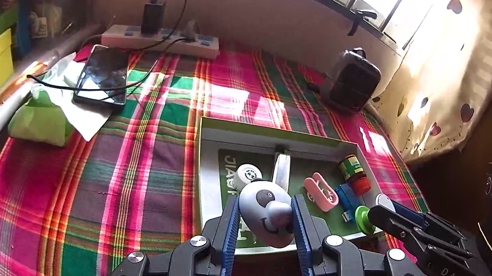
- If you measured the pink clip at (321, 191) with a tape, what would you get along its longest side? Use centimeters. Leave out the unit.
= 4.9
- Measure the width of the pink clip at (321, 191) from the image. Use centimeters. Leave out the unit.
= 2.9
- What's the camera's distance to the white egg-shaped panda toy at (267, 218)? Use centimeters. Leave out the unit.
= 11.2
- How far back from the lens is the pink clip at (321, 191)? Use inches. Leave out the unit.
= 9.5
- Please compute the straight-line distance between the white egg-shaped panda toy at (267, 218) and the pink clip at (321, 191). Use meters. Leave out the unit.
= 0.145
